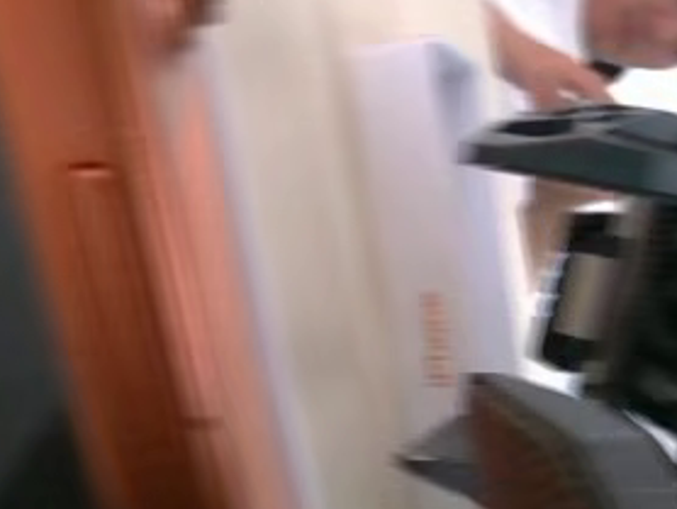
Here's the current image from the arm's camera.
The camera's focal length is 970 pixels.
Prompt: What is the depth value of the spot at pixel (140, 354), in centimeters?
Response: Maybe 6.1 cm.

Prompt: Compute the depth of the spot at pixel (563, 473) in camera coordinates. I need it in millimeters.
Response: Somewhere near 76 mm.

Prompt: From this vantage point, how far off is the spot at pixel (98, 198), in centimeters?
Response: I'd estimate 6.0 cm.

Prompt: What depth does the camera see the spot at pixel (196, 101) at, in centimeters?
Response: Close to 6.6 cm.

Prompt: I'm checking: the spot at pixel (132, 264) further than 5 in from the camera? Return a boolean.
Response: false

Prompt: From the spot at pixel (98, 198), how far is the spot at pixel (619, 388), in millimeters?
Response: Just about 176 mm.

